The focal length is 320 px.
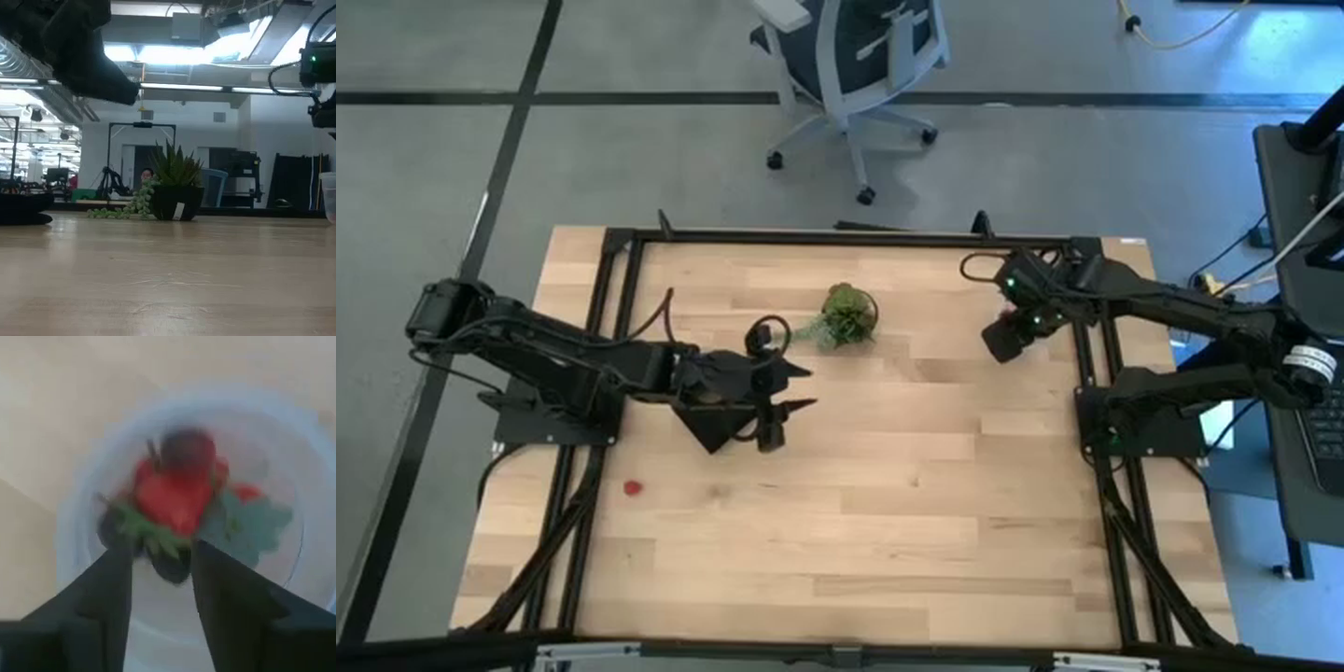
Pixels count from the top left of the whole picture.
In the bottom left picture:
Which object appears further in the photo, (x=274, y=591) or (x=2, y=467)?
(x=2, y=467)

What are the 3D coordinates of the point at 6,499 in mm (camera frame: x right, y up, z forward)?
(-92, 2, 173)

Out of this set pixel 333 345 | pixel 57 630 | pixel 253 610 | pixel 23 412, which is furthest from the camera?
pixel 333 345

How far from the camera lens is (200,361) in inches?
7.16

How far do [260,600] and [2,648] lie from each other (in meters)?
0.050

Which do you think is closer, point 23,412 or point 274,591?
point 274,591

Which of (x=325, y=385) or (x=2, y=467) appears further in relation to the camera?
(x=325, y=385)

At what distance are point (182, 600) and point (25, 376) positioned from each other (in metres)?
0.156

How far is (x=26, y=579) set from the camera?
0.177 m

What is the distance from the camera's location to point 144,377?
0.586 feet

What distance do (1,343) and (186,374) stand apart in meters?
0.103

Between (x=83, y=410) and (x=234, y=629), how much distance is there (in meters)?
0.144

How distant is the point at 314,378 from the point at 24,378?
0.538ft

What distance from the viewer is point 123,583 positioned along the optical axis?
7.7 cm

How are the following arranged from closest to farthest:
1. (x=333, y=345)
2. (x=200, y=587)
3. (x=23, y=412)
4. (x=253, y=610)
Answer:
1. (x=253, y=610)
2. (x=200, y=587)
3. (x=23, y=412)
4. (x=333, y=345)

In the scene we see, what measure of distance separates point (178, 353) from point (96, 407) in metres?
0.055

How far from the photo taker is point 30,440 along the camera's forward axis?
0.566ft

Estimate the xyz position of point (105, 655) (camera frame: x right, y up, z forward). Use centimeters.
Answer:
(-1.2, -2.9, 6.0)

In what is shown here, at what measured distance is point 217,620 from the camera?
82mm

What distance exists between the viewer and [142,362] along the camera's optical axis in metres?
0.177

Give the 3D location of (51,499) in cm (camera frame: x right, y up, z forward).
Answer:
(-6.7, 0.2, 17.7)

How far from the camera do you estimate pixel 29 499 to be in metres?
0.175

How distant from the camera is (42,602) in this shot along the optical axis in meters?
0.180
